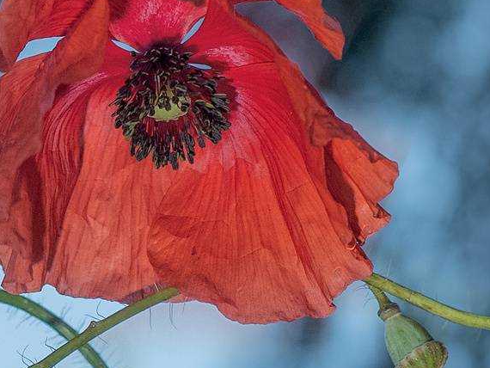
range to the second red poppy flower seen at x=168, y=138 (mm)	150
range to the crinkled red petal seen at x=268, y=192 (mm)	151
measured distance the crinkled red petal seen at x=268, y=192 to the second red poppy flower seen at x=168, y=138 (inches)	0.6
